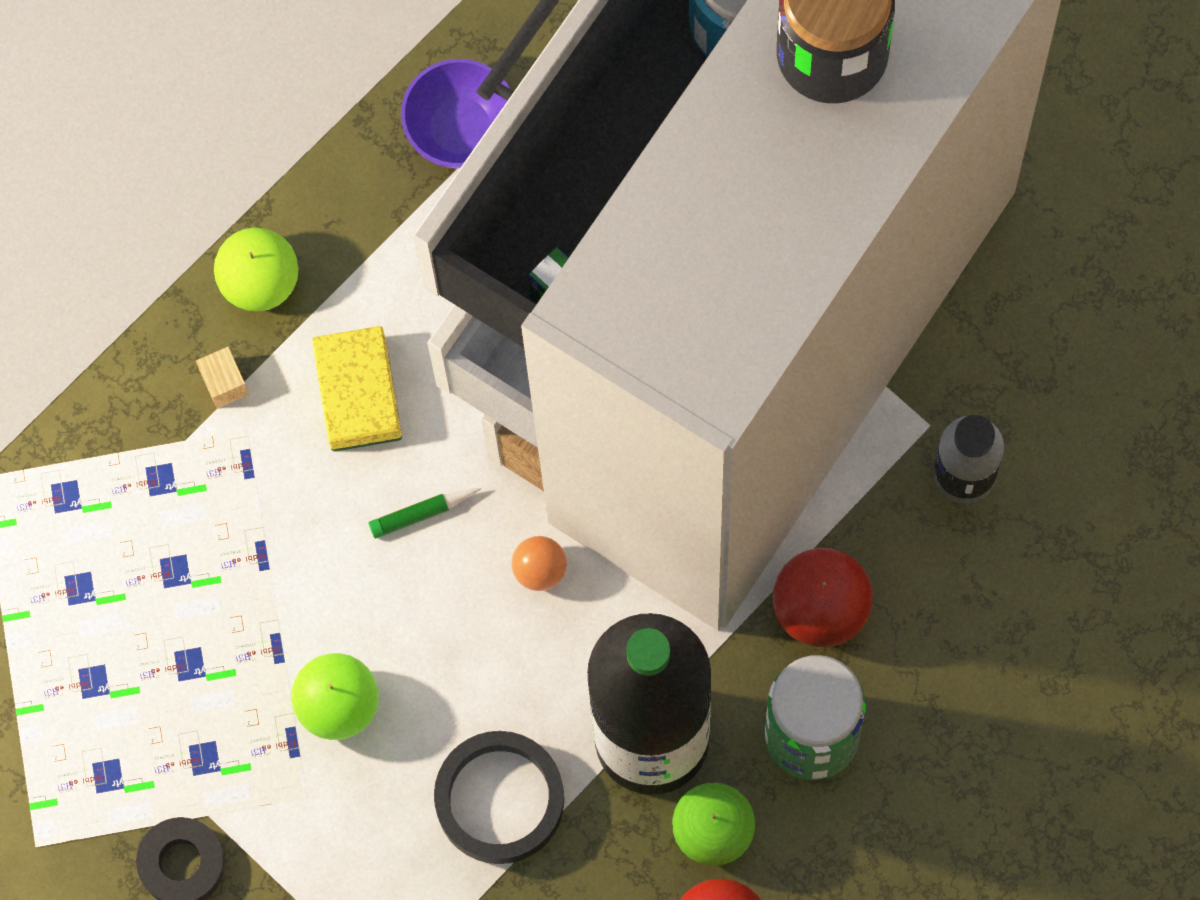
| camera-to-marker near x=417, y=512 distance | 3.08 metres |
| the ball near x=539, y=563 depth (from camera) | 3.04 metres |
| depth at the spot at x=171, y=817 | 3.03 metres |
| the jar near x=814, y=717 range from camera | 2.91 metres |
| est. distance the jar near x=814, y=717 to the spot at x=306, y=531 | 0.45 metres |
